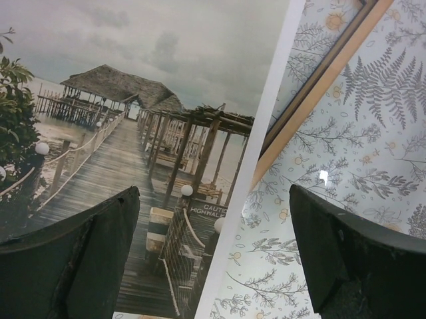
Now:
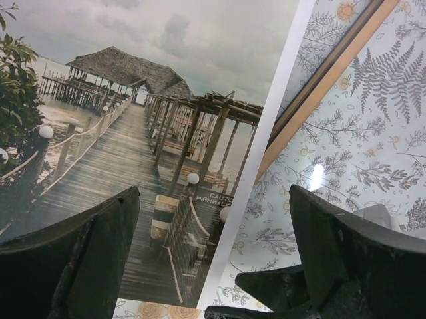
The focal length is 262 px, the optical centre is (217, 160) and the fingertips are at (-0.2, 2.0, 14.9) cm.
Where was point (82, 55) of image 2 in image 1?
[76, 74]
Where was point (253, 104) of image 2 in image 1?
[244, 115]
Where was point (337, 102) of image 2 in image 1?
[330, 110]
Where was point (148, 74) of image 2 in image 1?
[139, 89]
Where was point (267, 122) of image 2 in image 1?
[259, 132]
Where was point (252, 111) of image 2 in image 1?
[243, 122]
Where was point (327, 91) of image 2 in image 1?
[319, 100]
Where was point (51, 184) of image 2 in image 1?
[47, 199]
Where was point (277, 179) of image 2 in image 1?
[272, 189]
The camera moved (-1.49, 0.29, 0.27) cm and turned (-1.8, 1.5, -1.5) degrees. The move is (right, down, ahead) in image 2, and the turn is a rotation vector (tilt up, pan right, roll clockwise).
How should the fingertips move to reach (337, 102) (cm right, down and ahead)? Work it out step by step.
In image 1: (330, 110)
Lens distortion: small
Without the rotation = (330, 110) rotated by (1.8, -1.5, 1.5) degrees = (324, 105)
Shift in x = 324 - 337 = -13 px
Pixels from centre = 324 - 217 = 107 px
Depth = (focal length * move right - pixels from centre * move ahead) / shift = (262 * (-1.49) - 107 * 0.27) / (-13) = (-390.38 - 28.89) / (-13) = -419.27 / (-13) = 32.3 cm
Right of the camera ≈ 14.9 cm
Down from the camera ≈ -7.2 cm
Offset = (right, down, depth) - fingertips = (14.9, -7.2, 32.3) - (-0.2, 2.0, 14.9) = (15.1, -9.2, 17.4) cm
If I closed now, would that point be between the fingertips? no
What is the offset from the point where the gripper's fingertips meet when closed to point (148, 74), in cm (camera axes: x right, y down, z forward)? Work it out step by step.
In image 1: (139, 89)
Lens distortion: small
Without the rotation = (139, 89) rotated by (1.8, -1.5, 1.5) degrees = (133, 77)
Shift in x = 133 - 148 = -15 px
Pixels from centre = 133 - 217 = -84 px
Depth = (focal length * move right - pixels from centre * move ahead) / shift = (262 * (-1.49) - (-84) * 0.27) / (-15) = (-390.38 - (-22.68)) / (-15) = -367.7 / (-15) = 24.5 cm
Right of the camera = (x - centre x) * depth / focal length = (148 - 217) * 24.5 / 262 = -6.5 cm
Down from the camera = (y - centre y) * depth / focal length = (74 - 160) * 24.5 / 262 = -8.0 cm
Offset = (right, down, depth) - fingertips = (-6.5, -8.0, 24.5) - (-0.2, 2.0, 14.9) = (-6.3, -10.0, 9.6) cm
If I closed now, would that point be between the fingertips? no
